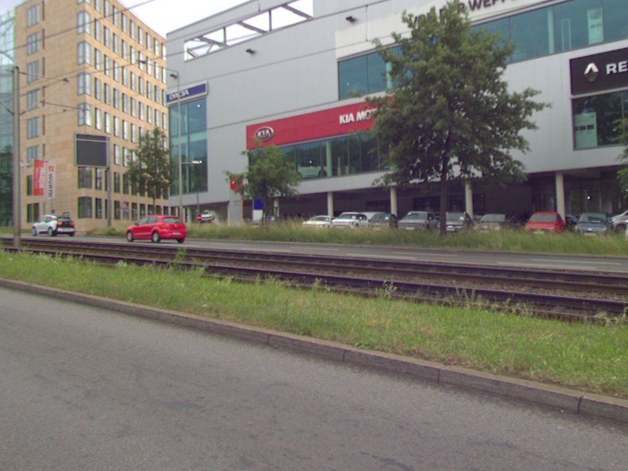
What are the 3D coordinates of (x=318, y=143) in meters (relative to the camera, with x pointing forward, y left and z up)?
(47.31, -0.45, 6.85)

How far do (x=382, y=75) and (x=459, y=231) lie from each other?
315 inches

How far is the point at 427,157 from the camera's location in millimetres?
32171

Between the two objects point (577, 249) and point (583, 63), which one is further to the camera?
point (583, 63)

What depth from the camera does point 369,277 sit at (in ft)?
46.6

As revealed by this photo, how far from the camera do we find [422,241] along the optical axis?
2907cm

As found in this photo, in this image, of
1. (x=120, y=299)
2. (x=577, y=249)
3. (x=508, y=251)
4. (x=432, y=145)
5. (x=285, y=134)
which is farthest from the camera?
(x=285, y=134)

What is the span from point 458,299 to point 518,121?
19.0m

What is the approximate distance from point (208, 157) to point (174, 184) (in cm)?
1170

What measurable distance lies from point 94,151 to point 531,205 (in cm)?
3468

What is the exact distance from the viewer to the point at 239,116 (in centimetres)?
5352

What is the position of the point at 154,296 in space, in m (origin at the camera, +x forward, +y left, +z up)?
(9.26, 2.30, -0.85)

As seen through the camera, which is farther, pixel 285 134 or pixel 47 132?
pixel 47 132

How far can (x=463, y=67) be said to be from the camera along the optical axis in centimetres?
2984

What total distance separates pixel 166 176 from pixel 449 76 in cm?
2499

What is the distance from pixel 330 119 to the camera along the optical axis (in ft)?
152

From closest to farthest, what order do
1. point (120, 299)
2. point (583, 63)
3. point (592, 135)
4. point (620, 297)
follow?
point (120, 299) < point (620, 297) < point (583, 63) < point (592, 135)

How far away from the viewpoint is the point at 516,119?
83.9ft

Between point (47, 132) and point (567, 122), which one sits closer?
point (567, 122)

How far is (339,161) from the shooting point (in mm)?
59387

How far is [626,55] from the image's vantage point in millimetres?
31492

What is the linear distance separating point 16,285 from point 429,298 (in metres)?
7.48

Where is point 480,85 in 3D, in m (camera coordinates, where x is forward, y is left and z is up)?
(24.71, -6.88, 6.02)
